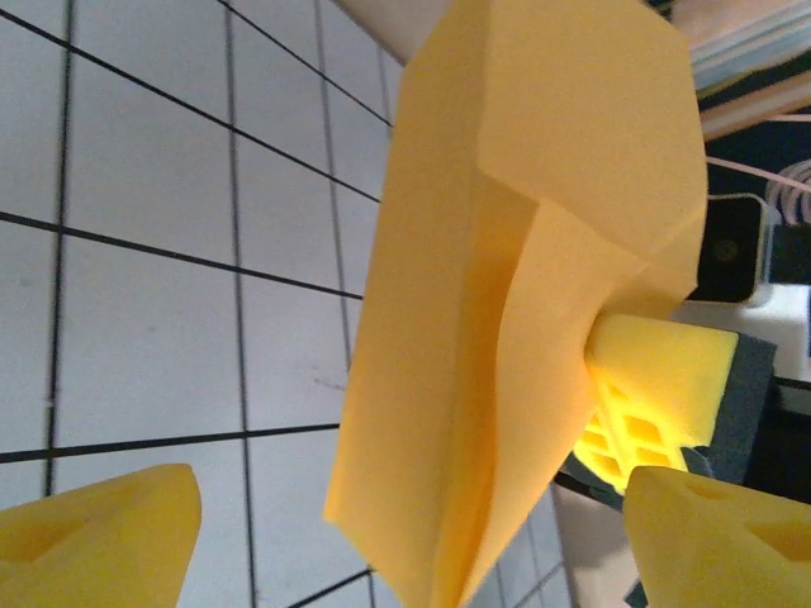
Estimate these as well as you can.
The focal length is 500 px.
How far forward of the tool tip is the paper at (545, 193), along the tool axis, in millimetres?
approximately 53 millimetres
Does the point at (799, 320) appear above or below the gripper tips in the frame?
above
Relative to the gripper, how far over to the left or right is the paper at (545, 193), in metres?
right 0.033 metres
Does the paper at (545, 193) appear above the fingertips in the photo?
yes
